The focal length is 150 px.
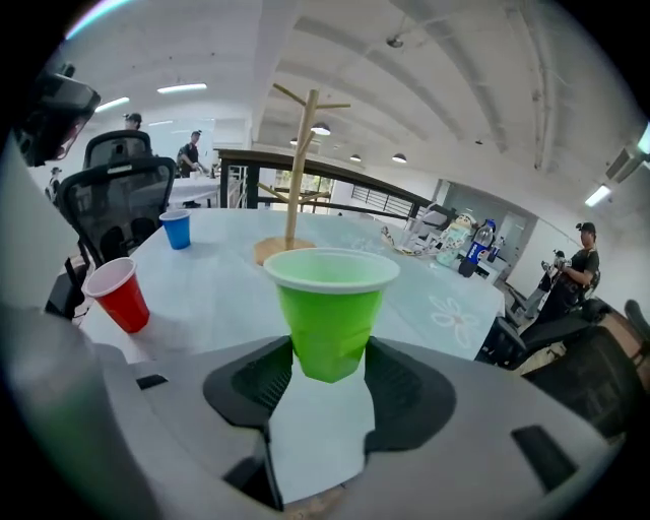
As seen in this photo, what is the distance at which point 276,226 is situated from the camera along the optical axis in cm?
50.3

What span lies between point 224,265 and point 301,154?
0.860 feet

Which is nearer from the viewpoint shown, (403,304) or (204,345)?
(204,345)

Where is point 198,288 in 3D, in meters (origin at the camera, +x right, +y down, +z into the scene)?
(-0.218, 0.046, 0.206)

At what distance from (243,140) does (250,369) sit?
5748 millimetres

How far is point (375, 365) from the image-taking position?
9.0 centimetres

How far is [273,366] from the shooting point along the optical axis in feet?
0.26

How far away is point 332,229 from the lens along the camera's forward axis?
0.61 metres

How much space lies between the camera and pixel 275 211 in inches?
26.52

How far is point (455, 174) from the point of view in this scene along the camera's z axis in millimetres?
3832

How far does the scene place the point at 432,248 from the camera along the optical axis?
0.58 metres

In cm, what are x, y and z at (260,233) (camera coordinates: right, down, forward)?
(-21.0, -8.4, 43.5)

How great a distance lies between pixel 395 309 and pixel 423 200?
1.51 meters

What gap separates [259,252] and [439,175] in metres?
6.38

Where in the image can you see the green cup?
(330,305)

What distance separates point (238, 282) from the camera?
0.24 m

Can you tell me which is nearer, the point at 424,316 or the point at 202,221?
the point at 424,316

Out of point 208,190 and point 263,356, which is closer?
point 263,356
